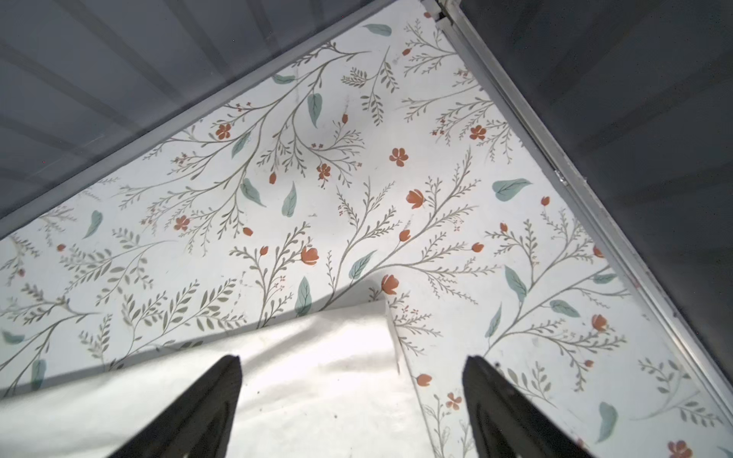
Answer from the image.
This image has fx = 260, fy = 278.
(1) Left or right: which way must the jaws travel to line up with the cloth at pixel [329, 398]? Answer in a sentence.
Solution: The side of the gripper that the cloth at pixel [329, 398] is on is the left.
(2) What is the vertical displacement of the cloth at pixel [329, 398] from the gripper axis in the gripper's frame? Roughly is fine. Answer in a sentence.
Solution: On the wrist cam picture, the cloth at pixel [329, 398] is away from where the fingers aim, vertically, by 5 in down.
